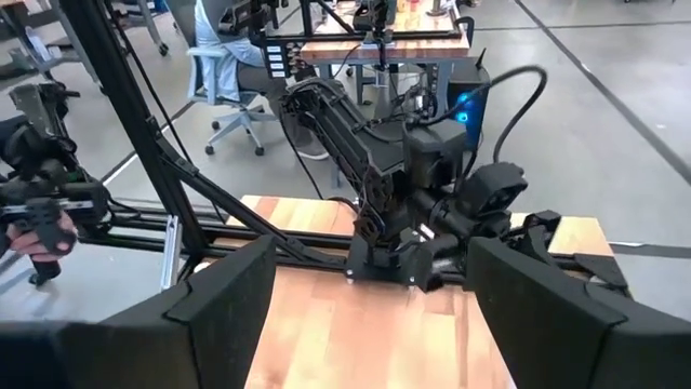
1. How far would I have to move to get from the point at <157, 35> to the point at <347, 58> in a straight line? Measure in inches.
153.5
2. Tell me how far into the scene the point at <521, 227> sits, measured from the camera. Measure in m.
0.380
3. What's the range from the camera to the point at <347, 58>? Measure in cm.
162.4
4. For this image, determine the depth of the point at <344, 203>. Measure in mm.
779
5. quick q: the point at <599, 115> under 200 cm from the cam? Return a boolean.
False
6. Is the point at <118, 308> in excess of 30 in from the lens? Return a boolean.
True
